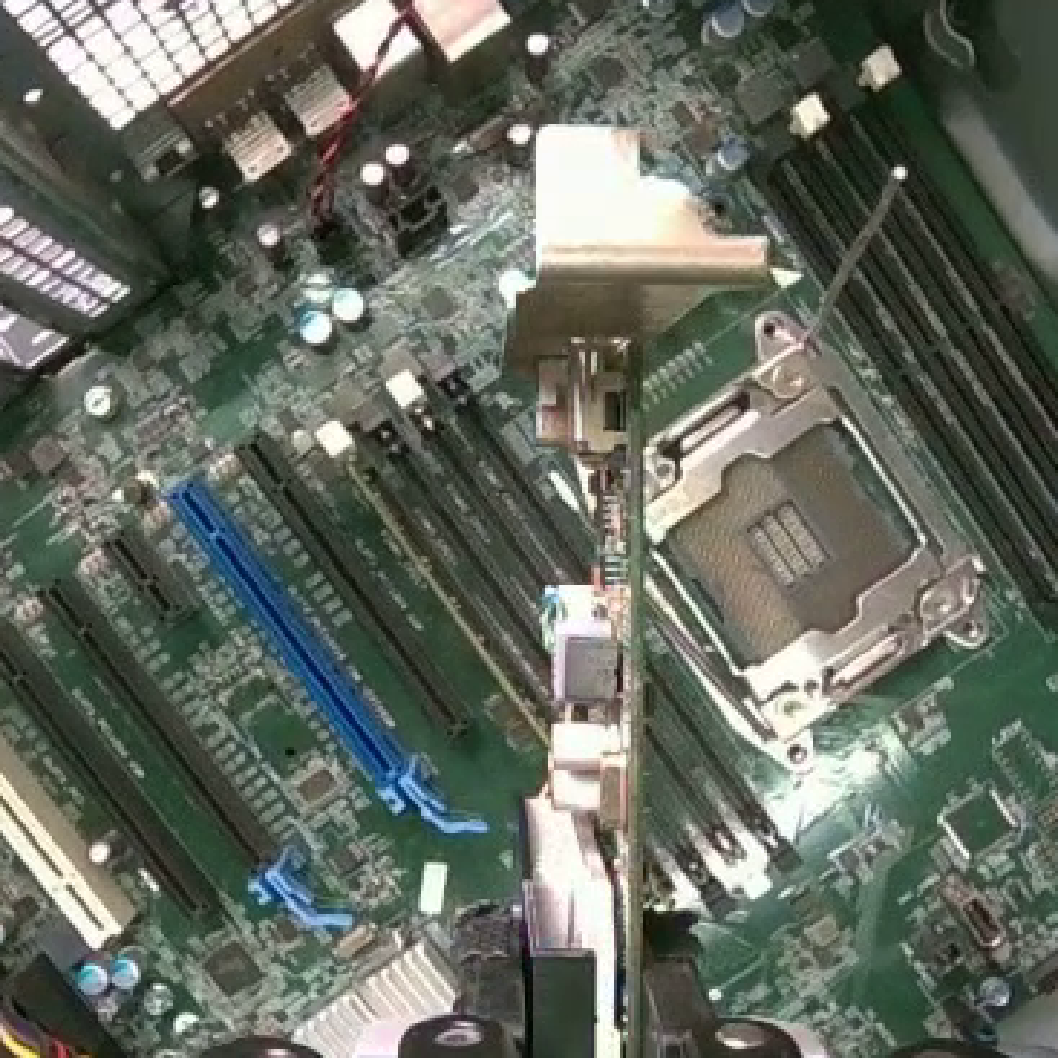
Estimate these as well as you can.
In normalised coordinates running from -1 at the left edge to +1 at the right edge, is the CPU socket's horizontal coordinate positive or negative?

Positive.

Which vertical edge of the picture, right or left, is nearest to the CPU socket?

Right.

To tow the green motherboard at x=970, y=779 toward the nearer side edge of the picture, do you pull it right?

Yes.

